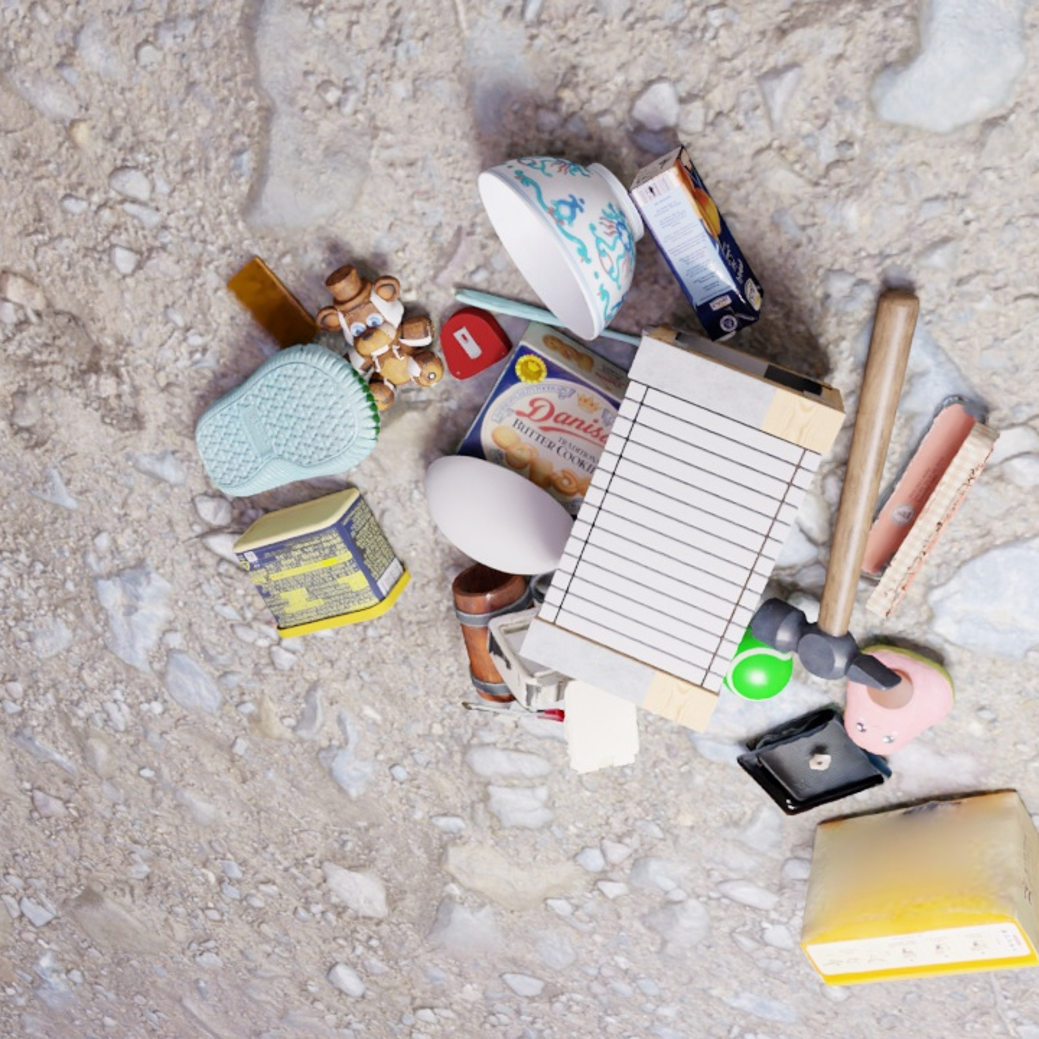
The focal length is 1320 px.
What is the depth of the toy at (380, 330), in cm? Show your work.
Edge pixels: (344, 264), (432, 386)
True size ≈ 12.4 cm
Size in the image = √((432 - 344)² + (386 - 264)²) = 150 px
Depth = focal length × true size / size in the image = 1320 × 12.4 / 150 = 109.1 cm
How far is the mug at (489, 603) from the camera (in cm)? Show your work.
Edge pixels: (505, 572), (481, 699)
True size ≈ 11.9 cm
Size in the image = √((505 - 481)² + (699 - 572)²) = 129 px
Depth = focal length × true size / size in the image = 1320 × 11.9 / 129 = 121.8 cm
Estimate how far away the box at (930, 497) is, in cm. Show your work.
Edge pixels: (976, 418), (866, 607)
True size ≈ 17.0 cm
Size in the image = √((976 - 866)² + (607 - 418)²) = 219 px
Depth = focal length × true size / size in the image = 1320 × 17.0 / 219 = 102.5 cm
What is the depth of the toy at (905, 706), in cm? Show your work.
Edge pixels: (887, 644), (887, 756)
True size ≈ 9.7 cm
Size in the image = 756 - 644 = 112 px
Depth = focal length × true size / size in the image = 1320 × 9.7 / 112 = 114.3 cm
